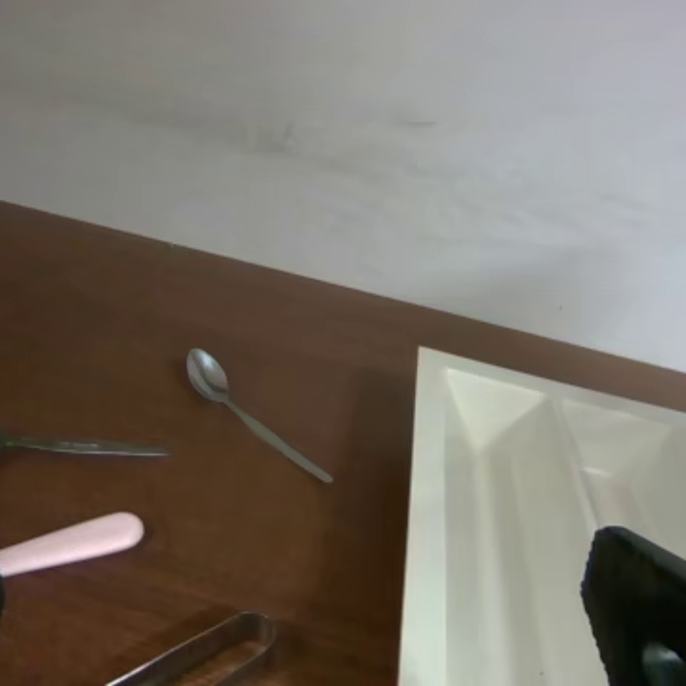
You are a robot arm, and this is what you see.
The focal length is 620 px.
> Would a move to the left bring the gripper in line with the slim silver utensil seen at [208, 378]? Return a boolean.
True
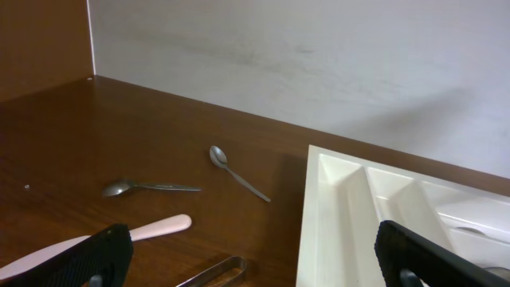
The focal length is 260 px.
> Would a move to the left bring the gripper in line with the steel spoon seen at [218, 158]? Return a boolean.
True
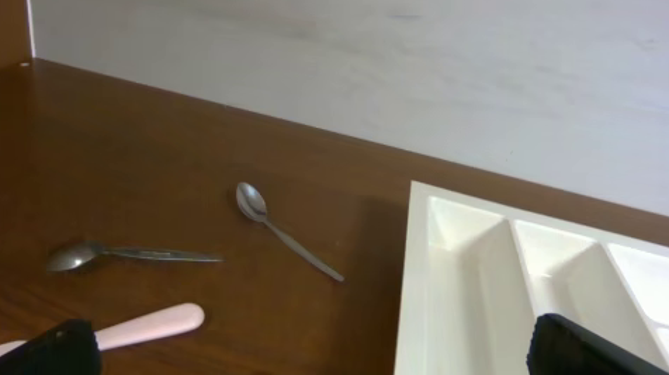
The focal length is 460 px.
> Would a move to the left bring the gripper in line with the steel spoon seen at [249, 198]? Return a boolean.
True
